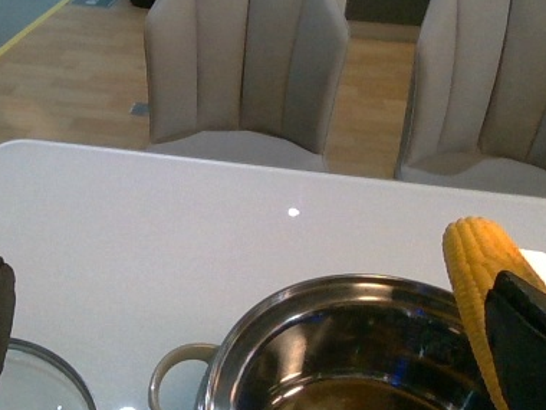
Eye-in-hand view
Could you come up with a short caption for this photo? Corn held beside a shiny metal pot
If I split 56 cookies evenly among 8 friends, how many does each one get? Each friend gets 7 cookies.
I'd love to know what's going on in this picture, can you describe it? A yellow corn cob is by a dark gripper finger at the right, next to a shiny metal pot on a white table, with a glass lid at the lower left and two grey chairs behind.
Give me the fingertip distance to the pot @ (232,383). The gap is 11.0 in.
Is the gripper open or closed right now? Open, by the look of it
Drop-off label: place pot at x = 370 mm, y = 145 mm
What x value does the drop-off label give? 370 mm
